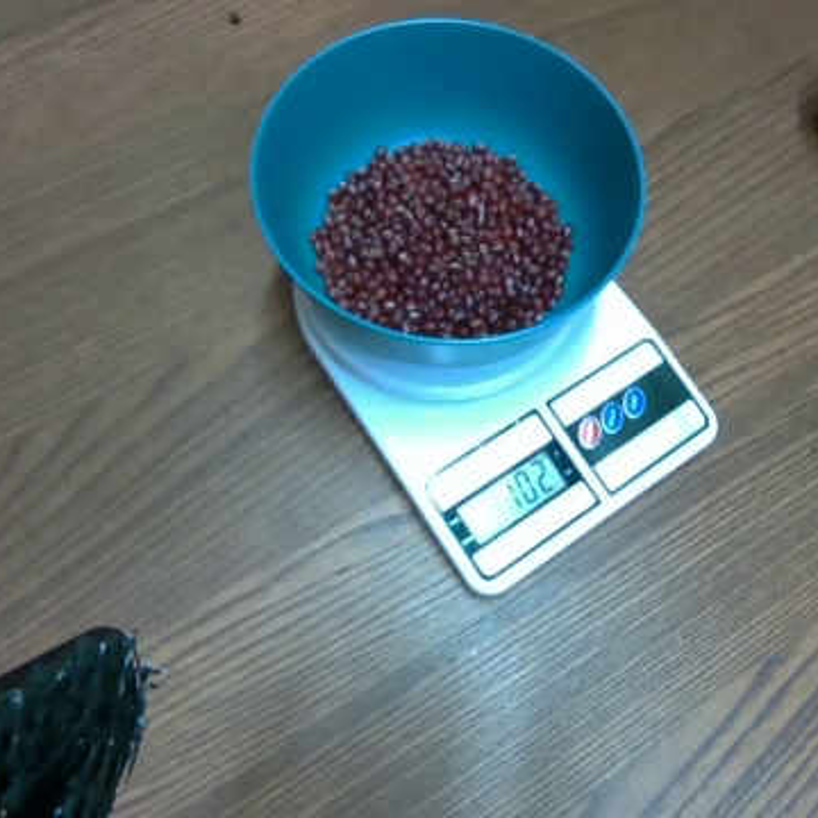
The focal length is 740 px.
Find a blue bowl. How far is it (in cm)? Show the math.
Pixel: (455, 80)
Edges: (329, 49), (567, 317)
Apparent size = sqrt((567 - 329)^2 + (317 - 49)^2) = 358 px
Actual size ≈ 16.1 cm
Depth = focal length * actual size / apparent size = 740 * 16.1 / 358 = 33.3 cm
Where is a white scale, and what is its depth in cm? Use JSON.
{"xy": [526, 441], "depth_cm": 35.6}
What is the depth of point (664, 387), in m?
0.38
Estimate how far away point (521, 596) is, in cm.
35.0
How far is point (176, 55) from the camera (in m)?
0.45
